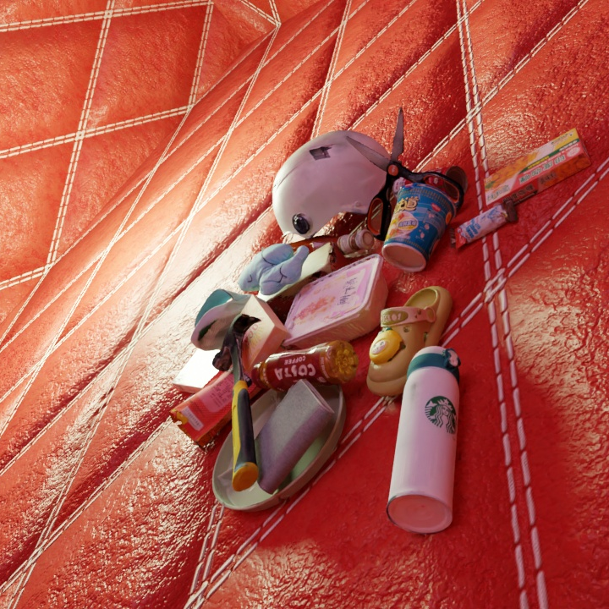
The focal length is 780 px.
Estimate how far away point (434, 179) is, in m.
1.28
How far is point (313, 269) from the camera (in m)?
1.28
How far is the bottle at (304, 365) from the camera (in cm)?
107.9
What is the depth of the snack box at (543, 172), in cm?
114.3
